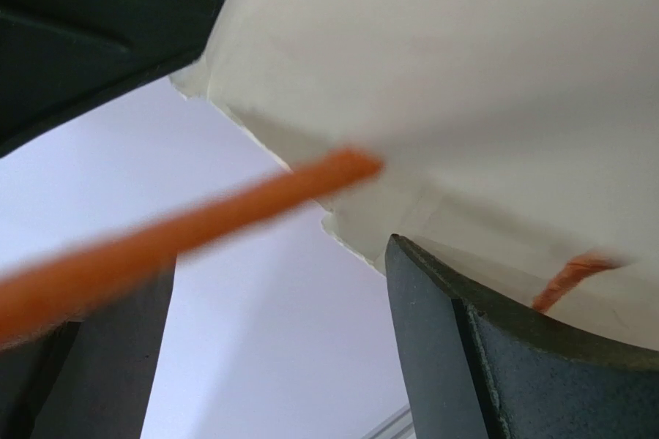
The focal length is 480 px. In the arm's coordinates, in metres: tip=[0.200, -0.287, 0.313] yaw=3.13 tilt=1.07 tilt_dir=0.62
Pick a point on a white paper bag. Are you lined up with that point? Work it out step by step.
White paper bag: pixel (509, 46)
Going straight down, the gripper lands at: (404, 159)
Error right in the image: about -0.009 m, after correcting for the viewing angle (in raw pixels, the point is right of the landing spot)
Error up in the image: about 0.027 m
Image right, in the arm's axes = (cos(yaw), sin(yaw)) = (cos(3.13), sin(3.13)) = (-1.000, 0.012)
Image up, in the arm's axes = (-sin(yaw), cos(yaw)) = (-0.012, -1.000)
Move = error right * image right + error up * image up = -0.009 * (-1.000, 0.012) + 0.027 * (-0.012, -1.000) = (0.009, -0.027) m
Goal = tip + move = (0.200, -0.287) + (0.009, -0.027) = (0.209, -0.314) m
Length of the move = sqrt(0.009^2 + (-0.027)^2) = 0.028 m
Lined up (within 0.02 m)? 0.028 >= 0.02, so no
